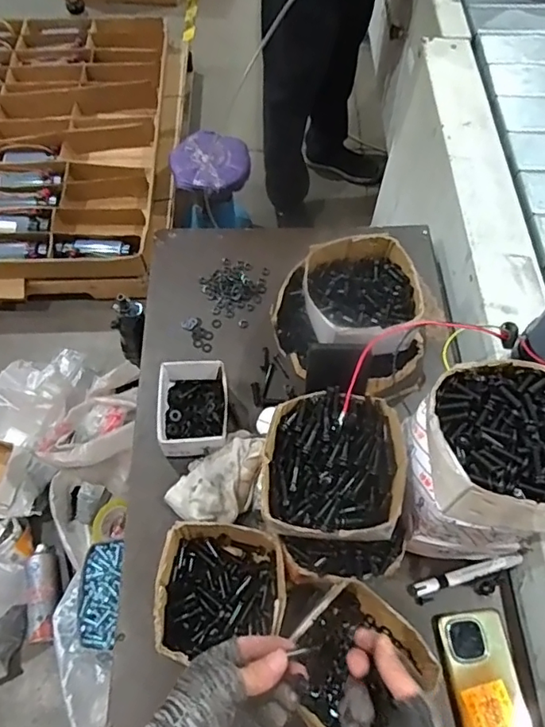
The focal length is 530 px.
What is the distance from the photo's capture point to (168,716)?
0.41 metres

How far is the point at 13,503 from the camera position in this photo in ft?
3.99

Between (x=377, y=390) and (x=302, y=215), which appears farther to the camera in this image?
(x=302, y=215)

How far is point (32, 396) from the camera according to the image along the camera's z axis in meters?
1.27

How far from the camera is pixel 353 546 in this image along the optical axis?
610 millimetres

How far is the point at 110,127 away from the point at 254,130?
0.48 metres

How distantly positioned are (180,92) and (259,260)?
133.2cm

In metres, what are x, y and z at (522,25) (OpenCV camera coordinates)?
(0.528, -0.713, 1.127)

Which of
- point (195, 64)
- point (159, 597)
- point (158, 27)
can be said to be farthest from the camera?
point (195, 64)

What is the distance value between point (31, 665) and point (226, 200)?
4.269 ft

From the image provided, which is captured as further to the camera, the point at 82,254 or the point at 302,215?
the point at 302,215

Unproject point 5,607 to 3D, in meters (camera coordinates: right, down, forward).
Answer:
(-0.537, 0.491, 1.074)

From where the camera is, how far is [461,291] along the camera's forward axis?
2.880ft

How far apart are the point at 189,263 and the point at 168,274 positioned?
42mm

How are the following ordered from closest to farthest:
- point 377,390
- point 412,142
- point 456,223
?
point 377,390
point 456,223
point 412,142

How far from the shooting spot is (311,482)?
0.59 metres

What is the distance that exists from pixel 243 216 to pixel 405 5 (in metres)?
0.72

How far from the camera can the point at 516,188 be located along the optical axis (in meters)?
0.91

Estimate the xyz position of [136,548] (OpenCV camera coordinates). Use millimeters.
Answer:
(-174, 235, 679)

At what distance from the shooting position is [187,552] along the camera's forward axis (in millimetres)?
665

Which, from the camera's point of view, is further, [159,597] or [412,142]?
[412,142]

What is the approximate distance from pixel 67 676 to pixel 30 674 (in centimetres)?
33.7

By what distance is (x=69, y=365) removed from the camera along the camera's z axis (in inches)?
57.38
